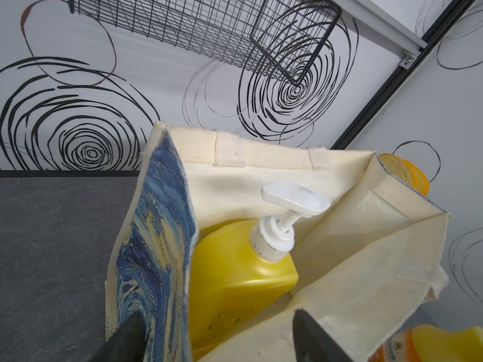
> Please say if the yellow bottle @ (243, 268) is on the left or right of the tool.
Right
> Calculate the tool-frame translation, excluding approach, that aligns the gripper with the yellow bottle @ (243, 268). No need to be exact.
Right by 2cm, down by 6cm
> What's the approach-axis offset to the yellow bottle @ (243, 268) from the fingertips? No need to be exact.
8cm
